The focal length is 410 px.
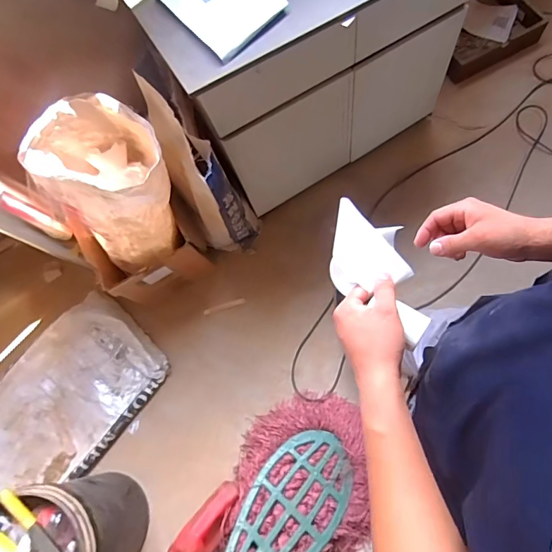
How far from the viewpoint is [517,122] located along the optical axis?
170.5cm

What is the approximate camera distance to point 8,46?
1156mm

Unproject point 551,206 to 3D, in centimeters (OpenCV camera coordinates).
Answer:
(123.6, -30.9, 165.4)

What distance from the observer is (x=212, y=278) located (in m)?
1.63

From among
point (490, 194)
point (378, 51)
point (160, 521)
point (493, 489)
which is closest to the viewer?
point (493, 489)

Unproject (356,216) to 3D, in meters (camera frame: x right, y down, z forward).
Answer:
(0.098, -0.073, 0.476)

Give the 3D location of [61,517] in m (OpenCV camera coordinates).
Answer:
(-0.504, 0.568, 1.159)

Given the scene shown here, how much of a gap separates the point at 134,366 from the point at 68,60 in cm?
102.3

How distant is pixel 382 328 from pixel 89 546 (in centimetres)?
106.1

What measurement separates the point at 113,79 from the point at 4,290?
0.97 metres

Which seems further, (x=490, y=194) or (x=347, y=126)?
(x=490, y=194)

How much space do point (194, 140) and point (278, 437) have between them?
0.97 metres

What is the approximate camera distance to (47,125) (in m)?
1.15

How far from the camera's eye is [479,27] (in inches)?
73.71

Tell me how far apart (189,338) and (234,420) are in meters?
0.33

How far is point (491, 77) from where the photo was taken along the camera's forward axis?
182.7cm

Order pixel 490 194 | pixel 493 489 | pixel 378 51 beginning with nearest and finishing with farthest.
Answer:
pixel 493 489 < pixel 378 51 < pixel 490 194

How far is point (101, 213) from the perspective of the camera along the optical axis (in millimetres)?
1146

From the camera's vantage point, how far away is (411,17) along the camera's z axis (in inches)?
41.69

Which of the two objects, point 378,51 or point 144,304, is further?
point 144,304

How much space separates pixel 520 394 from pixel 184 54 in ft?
3.06

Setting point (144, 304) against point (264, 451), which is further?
point (144, 304)

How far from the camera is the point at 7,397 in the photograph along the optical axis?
5.364 feet
